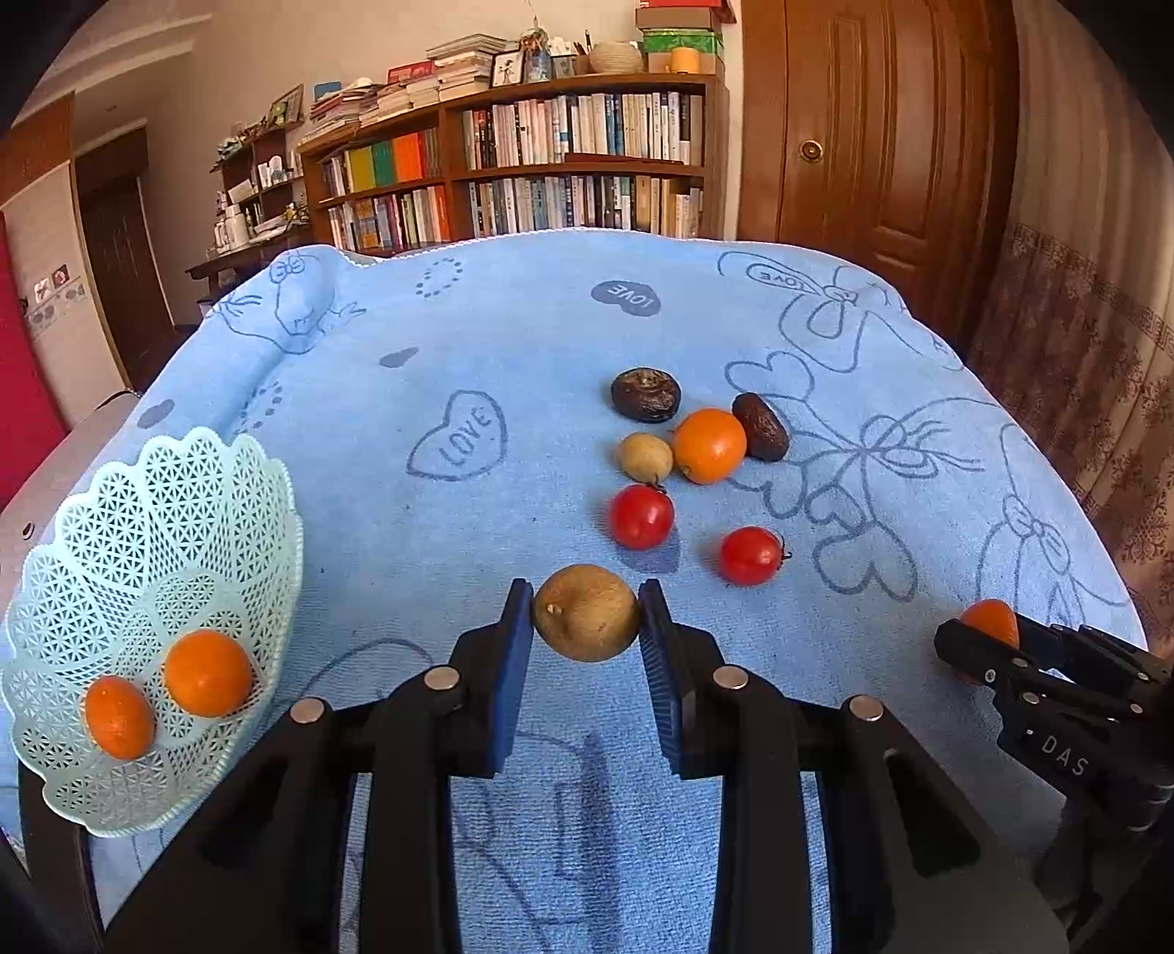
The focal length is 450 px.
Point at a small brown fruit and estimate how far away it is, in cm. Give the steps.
Location: (646, 457)
Endpoints: (618, 445), (671, 471)
Apparent span = sqrt((671 - 618)^2 + (471 - 445)^2) = 59 px
Physical span: about 3.0 cm
Depth = focal length * physical span / apparent span = 450 * 3.0 / 59 = 22.9 cm
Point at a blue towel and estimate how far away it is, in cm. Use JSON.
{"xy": [515, 352], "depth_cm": 32.9}
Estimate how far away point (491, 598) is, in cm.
18.6
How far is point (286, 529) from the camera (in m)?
0.167
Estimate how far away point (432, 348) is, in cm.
33.7
